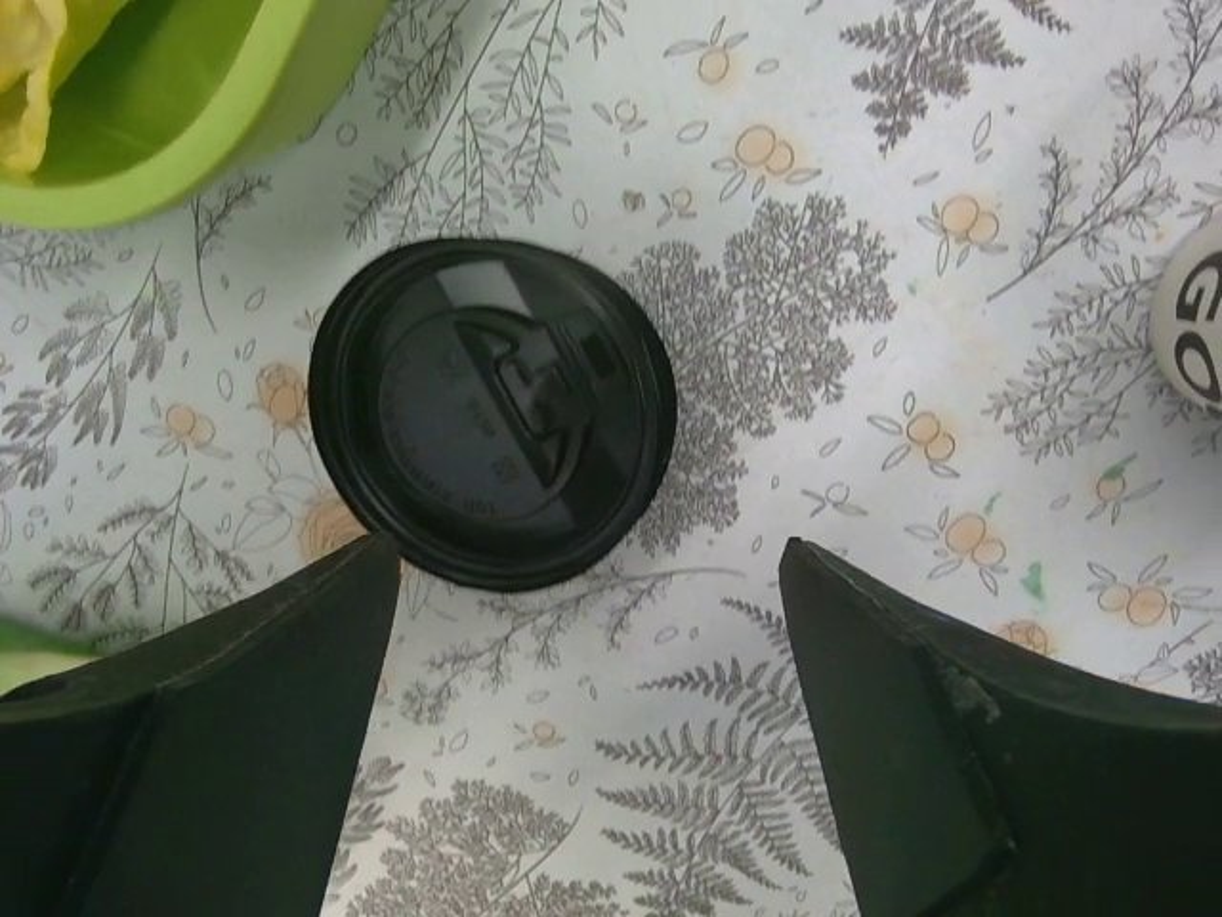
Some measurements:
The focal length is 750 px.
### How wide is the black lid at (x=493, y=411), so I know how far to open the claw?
0.097 m

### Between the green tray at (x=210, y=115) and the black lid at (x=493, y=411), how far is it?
0.090 m

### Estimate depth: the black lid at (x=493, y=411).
0.198 m

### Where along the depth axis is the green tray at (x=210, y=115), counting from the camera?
0.144 m

